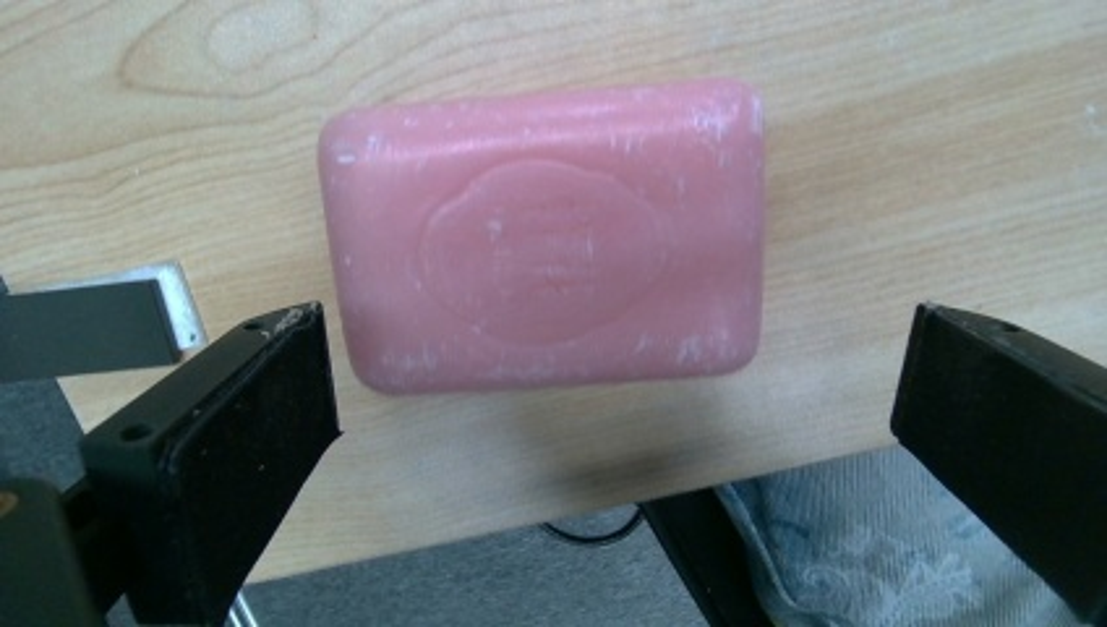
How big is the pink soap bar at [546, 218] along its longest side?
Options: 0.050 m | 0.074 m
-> 0.074 m
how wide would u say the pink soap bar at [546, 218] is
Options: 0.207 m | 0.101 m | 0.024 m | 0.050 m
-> 0.050 m
